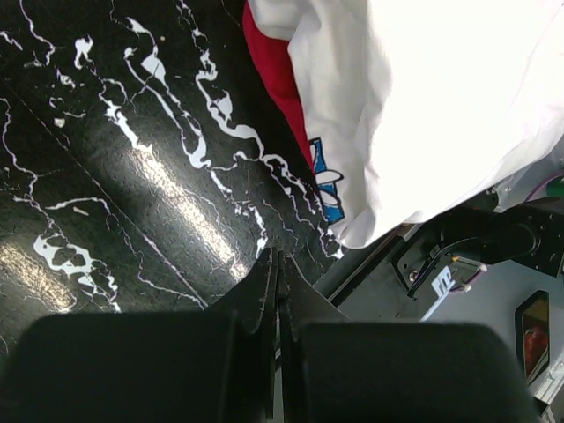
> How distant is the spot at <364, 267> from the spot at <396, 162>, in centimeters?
22.0 cm.
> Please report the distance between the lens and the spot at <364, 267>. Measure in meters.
0.405 m.
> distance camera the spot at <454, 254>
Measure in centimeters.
42.7 cm.
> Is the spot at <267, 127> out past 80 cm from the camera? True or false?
False.
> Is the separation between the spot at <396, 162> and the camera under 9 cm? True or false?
False.
